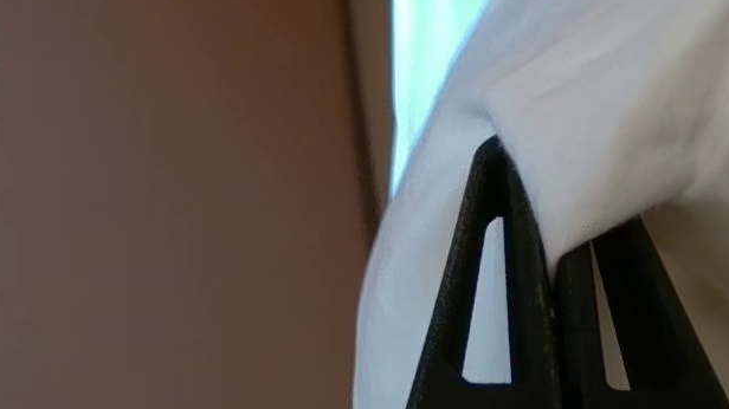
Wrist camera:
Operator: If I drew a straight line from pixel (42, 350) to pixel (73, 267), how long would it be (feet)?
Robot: 0.5 ft.
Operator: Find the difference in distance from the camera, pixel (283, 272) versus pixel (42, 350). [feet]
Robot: 1.1 ft.
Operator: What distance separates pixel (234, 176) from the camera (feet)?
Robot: 4.9 ft.
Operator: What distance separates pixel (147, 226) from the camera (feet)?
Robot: 4.3 ft.
